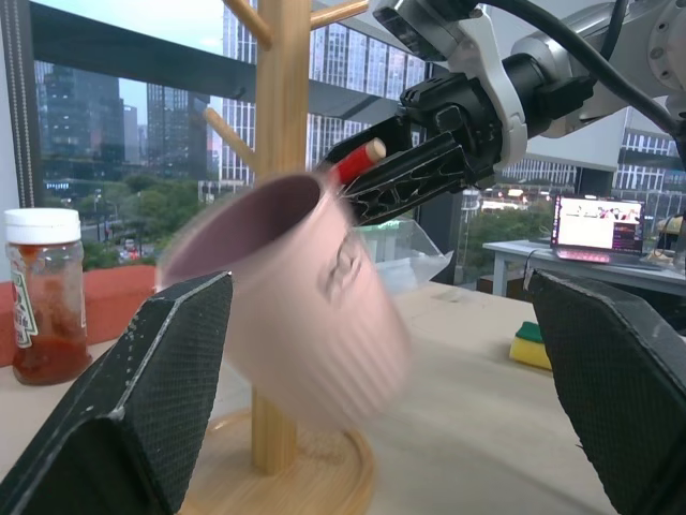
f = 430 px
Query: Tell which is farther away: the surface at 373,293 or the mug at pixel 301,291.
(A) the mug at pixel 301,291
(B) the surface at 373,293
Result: B
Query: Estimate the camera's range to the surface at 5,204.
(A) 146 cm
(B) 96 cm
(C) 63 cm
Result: C
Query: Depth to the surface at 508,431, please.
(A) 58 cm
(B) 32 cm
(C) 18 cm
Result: B
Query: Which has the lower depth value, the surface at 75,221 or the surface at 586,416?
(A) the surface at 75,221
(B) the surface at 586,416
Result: B
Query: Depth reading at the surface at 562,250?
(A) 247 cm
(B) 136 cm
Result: B
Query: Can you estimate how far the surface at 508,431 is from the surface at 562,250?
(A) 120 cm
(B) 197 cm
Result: A
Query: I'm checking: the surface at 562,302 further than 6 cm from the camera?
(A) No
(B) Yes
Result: B
